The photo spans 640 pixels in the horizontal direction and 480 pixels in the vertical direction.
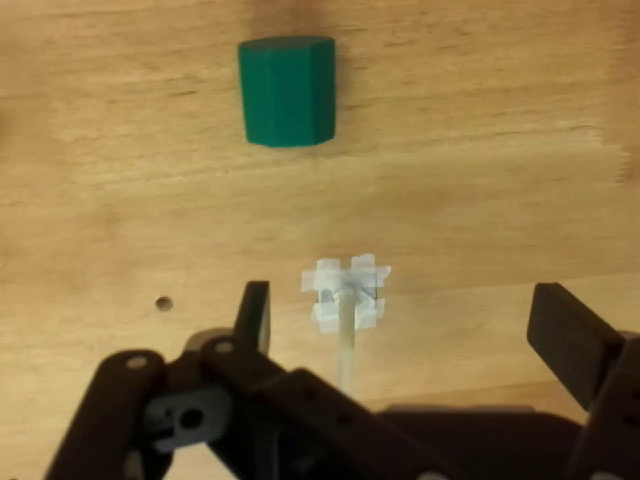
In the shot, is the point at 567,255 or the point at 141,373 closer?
the point at 141,373

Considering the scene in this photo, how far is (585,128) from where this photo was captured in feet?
0.794

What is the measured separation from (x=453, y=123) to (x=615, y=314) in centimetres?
16.3

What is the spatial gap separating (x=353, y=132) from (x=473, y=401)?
196 mm

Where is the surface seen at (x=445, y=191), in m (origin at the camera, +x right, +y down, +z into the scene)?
(0.063, -0.025, 0.249)

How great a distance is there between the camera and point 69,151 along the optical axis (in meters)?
0.222

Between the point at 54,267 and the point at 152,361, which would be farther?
the point at 54,267

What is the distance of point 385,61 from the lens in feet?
0.717

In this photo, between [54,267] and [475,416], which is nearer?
[475,416]

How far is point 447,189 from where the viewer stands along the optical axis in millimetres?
249

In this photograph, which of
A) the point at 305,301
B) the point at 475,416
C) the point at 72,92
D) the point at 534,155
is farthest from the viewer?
the point at 305,301

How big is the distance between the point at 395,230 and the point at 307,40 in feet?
0.350

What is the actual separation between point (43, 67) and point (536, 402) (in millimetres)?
336

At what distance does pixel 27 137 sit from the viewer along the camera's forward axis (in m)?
0.218

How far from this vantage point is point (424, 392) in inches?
12.20

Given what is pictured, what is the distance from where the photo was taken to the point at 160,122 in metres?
0.221

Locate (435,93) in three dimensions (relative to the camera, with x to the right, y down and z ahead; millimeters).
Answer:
(53, -68, 227)

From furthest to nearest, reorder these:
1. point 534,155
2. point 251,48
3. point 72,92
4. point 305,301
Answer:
point 305,301, point 534,155, point 72,92, point 251,48

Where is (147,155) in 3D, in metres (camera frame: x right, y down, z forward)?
(-0.080, -0.039, 0.227)

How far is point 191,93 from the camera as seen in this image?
0.216 metres

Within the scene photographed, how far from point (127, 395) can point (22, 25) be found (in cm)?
17.8

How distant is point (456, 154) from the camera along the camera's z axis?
24.1 centimetres
